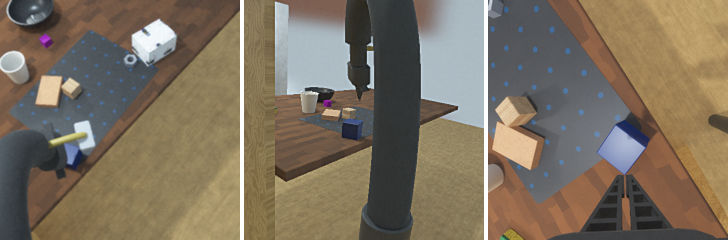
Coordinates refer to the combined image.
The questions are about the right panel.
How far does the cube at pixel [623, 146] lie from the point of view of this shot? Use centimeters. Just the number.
21.9

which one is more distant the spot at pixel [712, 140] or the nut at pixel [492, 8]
spot at pixel [712, 140]

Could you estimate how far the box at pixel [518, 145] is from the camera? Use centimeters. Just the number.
33.7

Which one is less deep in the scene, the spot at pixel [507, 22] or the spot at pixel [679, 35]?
spot at pixel [507, 22]

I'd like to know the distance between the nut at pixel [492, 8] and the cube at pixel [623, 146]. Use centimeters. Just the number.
37.2

